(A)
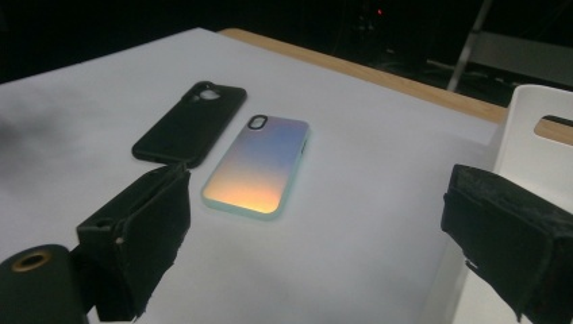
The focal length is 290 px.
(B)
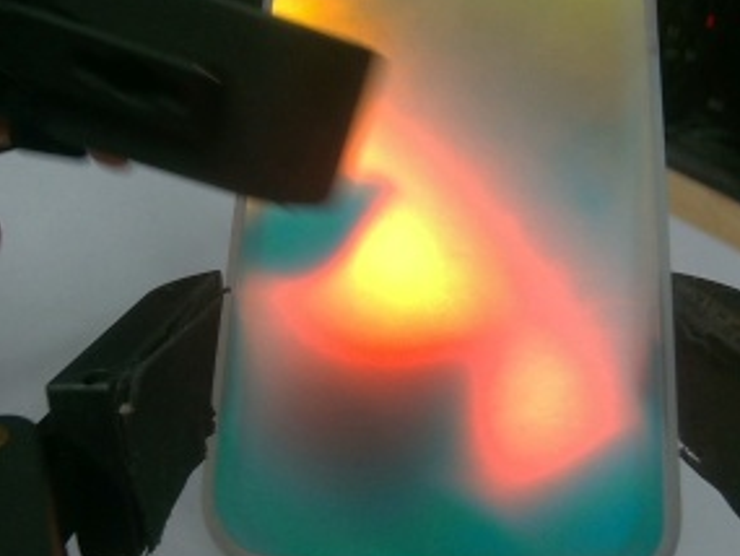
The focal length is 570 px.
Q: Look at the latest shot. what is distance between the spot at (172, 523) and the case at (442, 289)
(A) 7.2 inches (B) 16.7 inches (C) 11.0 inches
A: (A)
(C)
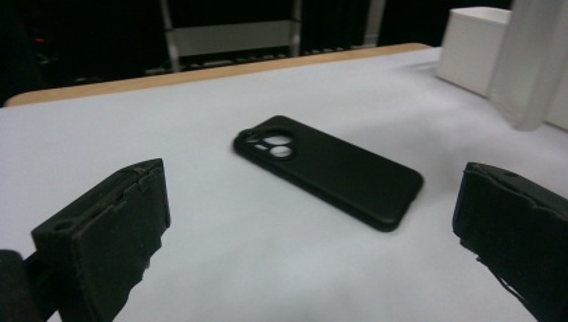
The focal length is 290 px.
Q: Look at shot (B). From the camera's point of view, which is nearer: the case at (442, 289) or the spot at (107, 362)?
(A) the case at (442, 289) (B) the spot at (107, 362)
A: (B)
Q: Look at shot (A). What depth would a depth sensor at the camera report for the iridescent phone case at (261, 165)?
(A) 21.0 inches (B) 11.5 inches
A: (B)
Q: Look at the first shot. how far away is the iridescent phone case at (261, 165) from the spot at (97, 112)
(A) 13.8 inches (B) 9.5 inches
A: (B)
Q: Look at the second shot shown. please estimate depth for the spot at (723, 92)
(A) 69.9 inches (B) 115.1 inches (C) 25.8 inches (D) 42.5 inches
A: (A)
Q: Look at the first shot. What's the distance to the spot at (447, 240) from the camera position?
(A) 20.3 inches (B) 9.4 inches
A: (B)
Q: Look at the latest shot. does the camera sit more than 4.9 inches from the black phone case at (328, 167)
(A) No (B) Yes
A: (B)
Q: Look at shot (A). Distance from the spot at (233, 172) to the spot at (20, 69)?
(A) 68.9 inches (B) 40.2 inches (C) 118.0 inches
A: (B)
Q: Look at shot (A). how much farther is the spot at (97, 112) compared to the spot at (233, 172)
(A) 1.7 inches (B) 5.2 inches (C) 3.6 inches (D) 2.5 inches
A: (C)
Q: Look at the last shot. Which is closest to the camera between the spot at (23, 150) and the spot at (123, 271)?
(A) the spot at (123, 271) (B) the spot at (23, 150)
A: (A)
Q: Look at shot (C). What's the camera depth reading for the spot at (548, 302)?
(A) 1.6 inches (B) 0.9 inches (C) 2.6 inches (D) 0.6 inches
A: (C)
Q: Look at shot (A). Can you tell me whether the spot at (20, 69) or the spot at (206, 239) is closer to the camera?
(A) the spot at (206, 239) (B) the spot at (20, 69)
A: (A)
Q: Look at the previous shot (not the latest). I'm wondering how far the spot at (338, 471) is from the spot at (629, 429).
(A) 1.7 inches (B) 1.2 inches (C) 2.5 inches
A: (A)
